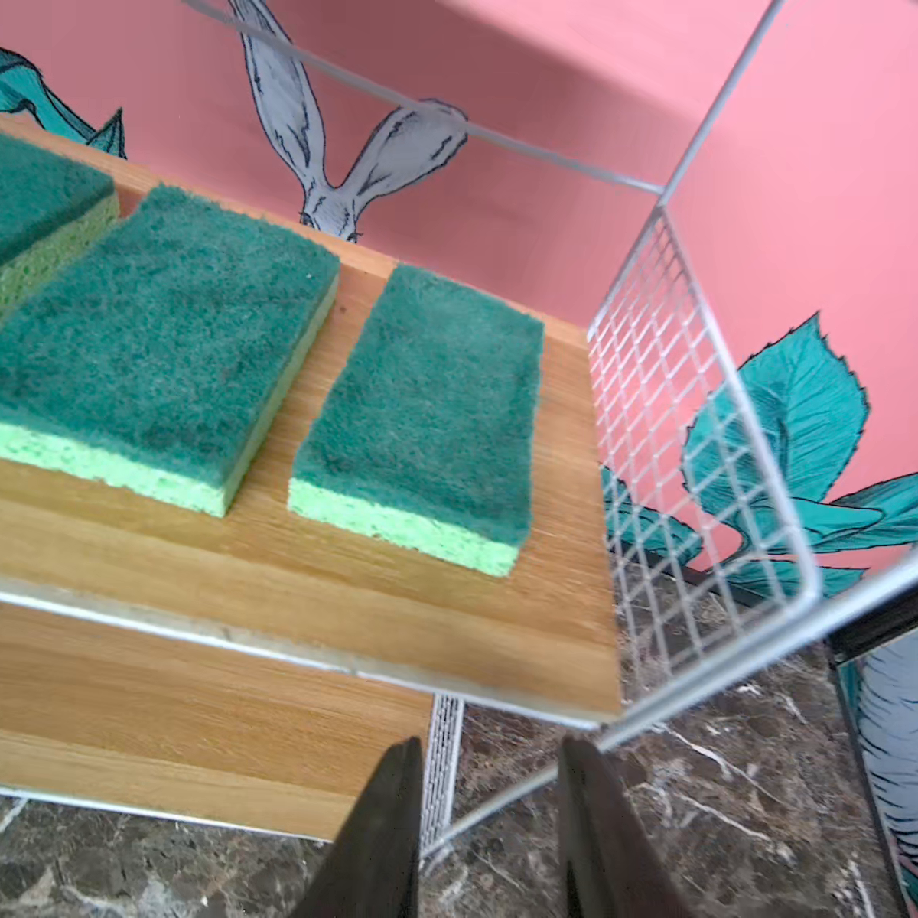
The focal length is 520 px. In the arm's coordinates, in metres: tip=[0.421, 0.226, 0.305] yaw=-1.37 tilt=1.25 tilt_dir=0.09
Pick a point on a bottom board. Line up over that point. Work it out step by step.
Bottom board: at (107, 715)
Spot straight below the gripper: (456, 794)
Gap right in the picture ~ -0.143 m
Gap up in the picture ~ 0.087 m
Picture right, in the arm's axes = (cos(yaw), sin(yaw)) = (cos(-1.37), sin(-1.37)) = (0.199, -0.980)
Picture up, in the arm's axes = (-sin(yaw), cos(yaw)) = (0.980, 0.199)
Move = gap right * picture right + gap up * picture up = -0.143 * (0.199, -0.980) + 0.087 * (0.980, 0.199) = (0.057, 0.157) m
Goal = tip + move = (0.421, 0.226) + (0.057, 0.157) = (0.478, 0.383) m
Distance to move = sqrt(0.057**2 + 0.157**2) = 0.167 m
Lined up before the move (within 0.02 m)? 0.167 >= 0.02, so no
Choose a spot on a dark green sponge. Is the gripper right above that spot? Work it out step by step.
Dark green sponge: at (128, 384)
Spot straight below the gripper: (456, 794)
Gap right in the picture ~ -0.096 m
Gap up in the picture ~ 0.085 m
Picture right, in the arm's axes = (cos(yaw), sin(yaw)) = (cos(-1.37), sin(-1.37)) = (0.199, -0.980)
Picture up, in the arm's axes = (-sin(yaw), cos(yaw)) = (0.980, 0.199)
Move = gap right * picture right + gap up * picture up = -0.096 * (0.199, -0.980) + 0.085 * (0.980, 0.199) = (0.064, 0.111) m
Goal = tip + move = (0.421, 0.226) + (0.064, 0.111) = (0.485, 0.337) m
Distance to move = sqrt(0.064**2 + 0.111**2) = 0.128 m
Lined up (within 0.02 m)? 0.128 >= 0.02, so no
